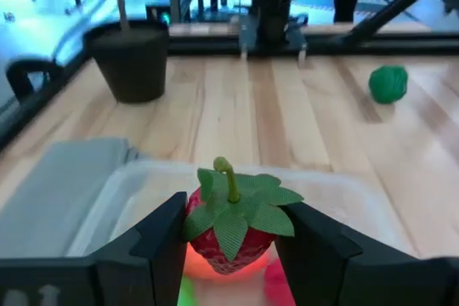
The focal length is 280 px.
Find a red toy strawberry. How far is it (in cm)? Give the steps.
Location: (236, 220)
Endpoints: (189, 203), (276, 235)
Size in pixels = √((276 - 189)² + (235 - 203)²) = 93 px
Actual size ≈ 3.1 cm
Depth = focal length × actual size / size in pixels = 280 × 3.1 / 93 = 9.3 cm
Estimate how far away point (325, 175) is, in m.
0.30
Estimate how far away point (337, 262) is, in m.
0.06
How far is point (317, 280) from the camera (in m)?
0.07
